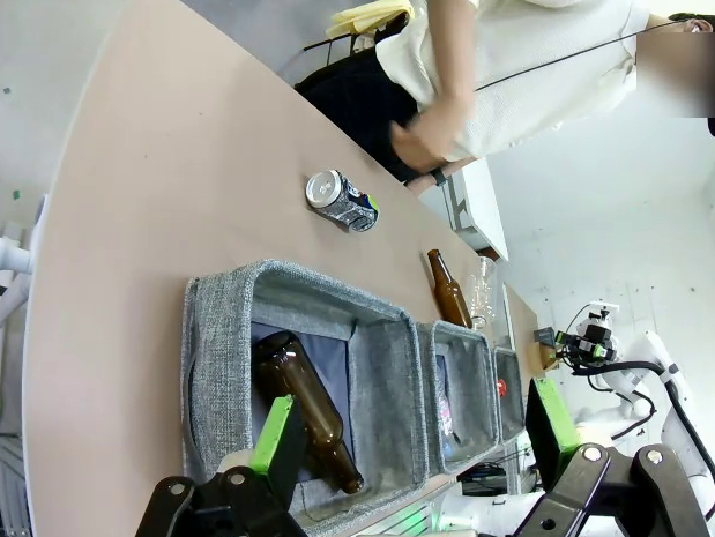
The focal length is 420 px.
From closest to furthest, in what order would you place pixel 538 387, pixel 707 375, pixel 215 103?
pixel 538 387 → pixel 215 103 → pixel 707 375

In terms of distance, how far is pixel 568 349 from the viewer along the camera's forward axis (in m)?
0.89

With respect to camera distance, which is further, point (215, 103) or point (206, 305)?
point (215, 103)

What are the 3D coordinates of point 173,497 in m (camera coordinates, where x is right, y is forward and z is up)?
(-0.045, 0.084, -0.055)

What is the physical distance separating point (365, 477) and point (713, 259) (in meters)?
3.73

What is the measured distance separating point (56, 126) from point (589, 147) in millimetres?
3517

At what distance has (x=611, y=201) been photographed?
3180 millimetres

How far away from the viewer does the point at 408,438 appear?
469 millimetres

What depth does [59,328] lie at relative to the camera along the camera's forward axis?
229mm

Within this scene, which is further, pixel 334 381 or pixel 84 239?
pixel 334 381

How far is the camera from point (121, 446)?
0.24 meters

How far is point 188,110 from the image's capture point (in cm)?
37.9

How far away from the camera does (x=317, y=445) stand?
0.38 metres

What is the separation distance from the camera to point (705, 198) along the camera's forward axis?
9.055 feet

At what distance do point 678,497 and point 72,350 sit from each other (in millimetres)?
317

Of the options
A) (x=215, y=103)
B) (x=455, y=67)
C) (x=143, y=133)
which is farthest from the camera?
(x=455, y=67)

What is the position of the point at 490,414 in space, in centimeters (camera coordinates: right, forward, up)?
(26.1, 75.5, -28.4)

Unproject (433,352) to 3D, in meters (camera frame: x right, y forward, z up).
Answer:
(0.103, 0.547, -0.113)

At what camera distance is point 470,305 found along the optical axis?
1.03m

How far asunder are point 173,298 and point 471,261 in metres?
0.99

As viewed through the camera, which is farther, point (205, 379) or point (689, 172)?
point (689, 172)

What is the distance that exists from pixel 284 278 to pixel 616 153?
353.3cm

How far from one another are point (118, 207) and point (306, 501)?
1.067 feet
